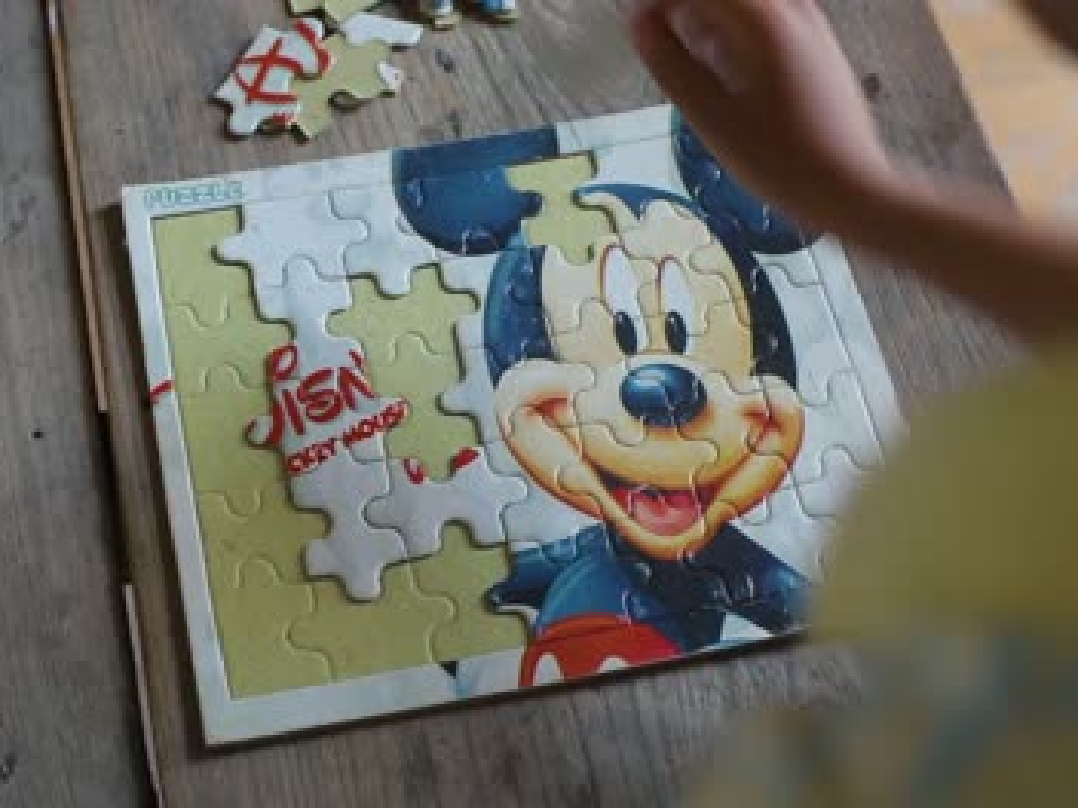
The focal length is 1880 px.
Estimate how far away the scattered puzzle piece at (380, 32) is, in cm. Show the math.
Opposite edges: (338, 27), (422, 31)
True span ≈ 4.2 cm
Span in pixels = √((422 − 338)² + (31 − 27)²) = 84 px
Depth = focal length × true span / span in pixels = 1880 × 4.2 / 84 = 94.0 cm
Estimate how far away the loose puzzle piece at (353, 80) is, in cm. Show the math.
Opposite edges: (295, 128), (400, 71)
True span ≈ 5.9 cm
Span in pixels = √((400 − 295)² + (128 − 71)²) = 119 px
Depth = focal length × true span / span in pixels = 1880 × 5.9 / 119 = 93.2 cm
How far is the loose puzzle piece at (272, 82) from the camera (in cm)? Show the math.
Opposite edges: (316, 18), (233, 135)
True span ≈ 7.0 cm
Span in pixels = √((316 − 233)² + (135 − 18)²) = 143 px
Depth = focal length × true span / span in pixels = 1880 × 7.0 / 143 = 92.0 cm
